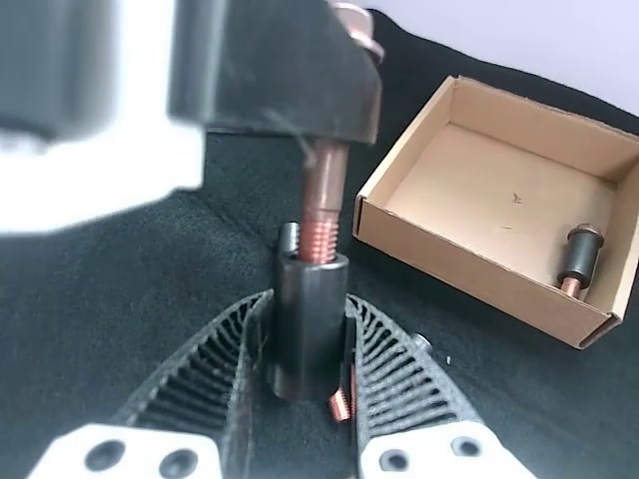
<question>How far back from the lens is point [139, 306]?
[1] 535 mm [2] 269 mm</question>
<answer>[2] 269 mm</answer>
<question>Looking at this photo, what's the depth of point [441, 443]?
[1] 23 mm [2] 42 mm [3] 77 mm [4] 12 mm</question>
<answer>[3] 77 mm</answer>
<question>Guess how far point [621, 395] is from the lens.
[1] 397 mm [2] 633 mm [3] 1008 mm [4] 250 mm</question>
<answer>[4] 250 mm</answer>
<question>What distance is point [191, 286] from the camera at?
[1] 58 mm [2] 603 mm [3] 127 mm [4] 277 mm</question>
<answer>[4] 277 mm</answer>
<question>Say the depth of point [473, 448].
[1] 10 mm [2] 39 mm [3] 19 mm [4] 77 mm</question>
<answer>[4] 77 mm</answer>
